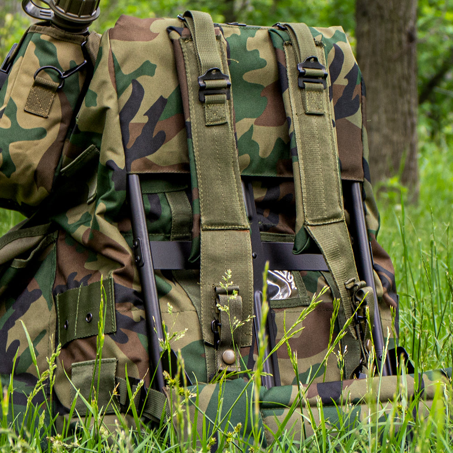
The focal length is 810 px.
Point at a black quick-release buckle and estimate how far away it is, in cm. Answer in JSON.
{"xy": [212, 89], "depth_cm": 105.7}
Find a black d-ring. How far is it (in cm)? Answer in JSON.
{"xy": [55, 69], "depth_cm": 106.2}
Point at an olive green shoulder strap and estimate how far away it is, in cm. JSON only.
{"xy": [216, 195], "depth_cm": 104.8}
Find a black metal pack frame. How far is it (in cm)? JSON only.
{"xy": [260, 257], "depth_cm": 108.4}
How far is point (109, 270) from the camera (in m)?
1.042
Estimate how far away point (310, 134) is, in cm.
109.3
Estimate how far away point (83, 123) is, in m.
1.052
